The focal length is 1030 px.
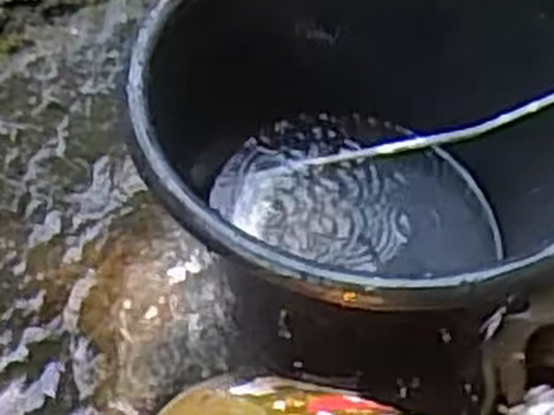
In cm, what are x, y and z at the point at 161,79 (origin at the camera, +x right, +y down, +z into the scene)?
(-7.0, -7.8, 62.2)

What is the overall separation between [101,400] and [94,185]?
16.8 cm

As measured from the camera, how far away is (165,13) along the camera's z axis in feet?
2.04

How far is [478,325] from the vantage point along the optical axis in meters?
0.69

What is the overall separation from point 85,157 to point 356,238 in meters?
0.21

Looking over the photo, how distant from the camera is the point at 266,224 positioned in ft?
2.39

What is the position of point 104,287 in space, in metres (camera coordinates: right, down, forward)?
(-0.124, 0.058, 0.729)

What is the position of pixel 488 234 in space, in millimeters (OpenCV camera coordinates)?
(147, 19, 742)

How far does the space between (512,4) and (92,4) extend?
1.119 feet

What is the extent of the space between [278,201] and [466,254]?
135 mm

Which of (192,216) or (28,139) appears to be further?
(28,139)

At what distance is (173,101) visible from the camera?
2.091ft

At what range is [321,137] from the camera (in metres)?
0.77

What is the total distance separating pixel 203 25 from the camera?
661 millimetres

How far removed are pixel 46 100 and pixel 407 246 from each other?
29.3cm

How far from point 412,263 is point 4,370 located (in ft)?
0.96

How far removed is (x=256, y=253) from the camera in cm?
51.5

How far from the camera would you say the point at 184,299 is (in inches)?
29.17

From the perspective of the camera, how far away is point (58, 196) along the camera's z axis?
748 millimetres
